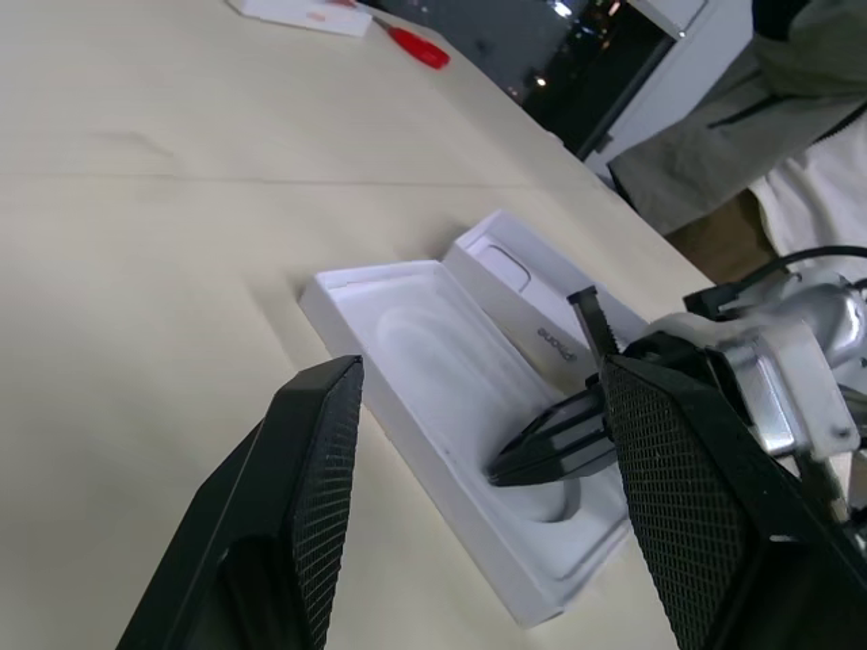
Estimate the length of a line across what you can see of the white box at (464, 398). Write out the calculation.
Physical size ≈ 18.1 cm
Edge pixels: (373, 267), (588, 576)
Apparent size = √((588 − 373)² + (576 − 267)²) = 376 px
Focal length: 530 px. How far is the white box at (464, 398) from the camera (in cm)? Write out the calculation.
Depth = focal length × physical size / apparent size = 530 × 18.1 / 376 = 25.5 cm
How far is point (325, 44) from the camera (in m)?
0.552
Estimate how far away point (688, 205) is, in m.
0.890
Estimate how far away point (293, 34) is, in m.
0.521
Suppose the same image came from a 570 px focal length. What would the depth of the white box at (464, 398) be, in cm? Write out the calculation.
Depth = focal length × physical size / apparent size = 570 × 18.1 / 376 = 27.4 cm
